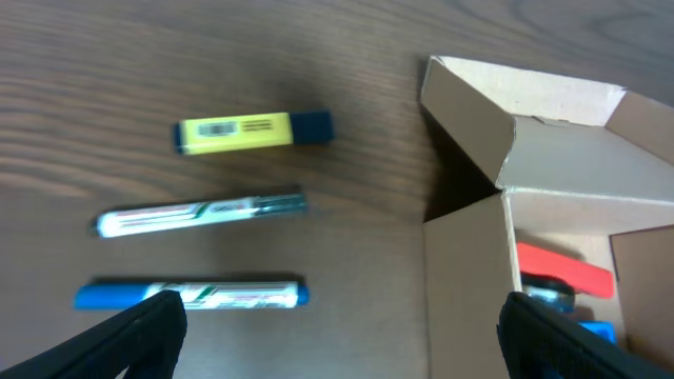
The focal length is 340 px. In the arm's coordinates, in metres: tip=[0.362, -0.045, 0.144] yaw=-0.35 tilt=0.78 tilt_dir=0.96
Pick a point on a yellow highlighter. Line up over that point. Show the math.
Yellow highlighter: at (253, 131)
Going straight down, the gripper lands at: (286, 300)
Offset right in the picture ≈ -0.030 m
Offset up in the picture ≈ 0.117 m
Picture right, in the arm's axes = (cos(yaw), sin(yaw)) = (cos(-0.35), sin(-0.35)) = (0.939, -0.343)
Picture up, in the arm's axes = (-sin(yaw), cos(yaw)) = (0.343, 0.939)
Move = offset right × picture right + offset up × picture up = -0.030 × (0.939, -0.343) + 0.117 × (0.343, 0.939) = (0.012, 0.120) m
Target = tip + move = (0.362, -0.045) + (0.012, 0.120) = (0.374, 0.075) m
Length of the move = √(0.012² + 0.120²) = 0.121 m
Lined up before moving (within 0.02 m)? 0.121 ≥ 0.02, so no
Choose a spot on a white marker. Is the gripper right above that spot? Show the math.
White marker: at (200, 214)
Going straight down, the gripper lands at: (286, 300)
Offset right in the picture ≈ -0.059 m
Offset up in the picture ≈ 0.054 m
Picture right, in the arm's axes = (cos(yaw), sin(yaw)) = (cos(-0.35), sin(-0.35)) = (0.939, -0.343)
Picture up, in the arm's axes = (-sin(yaw), cos(yaw)) = (0.343, 0.939)
Move = offset right × picture right + offset up × picture up = -0.059 × (0.939, -0.343) + 0.054 × (0.343, 0.939) = (-0.037, 0.071) m
Target = tip + move = (0.362, -0.045) + (-0.037, 0.071) = (0.325, 0.026) m
Length of the move = √((-0.037)² + 0.071²) = 0.080 m
Lined up (within 0.02 m)? 0.080 ≥ 0.02, so no
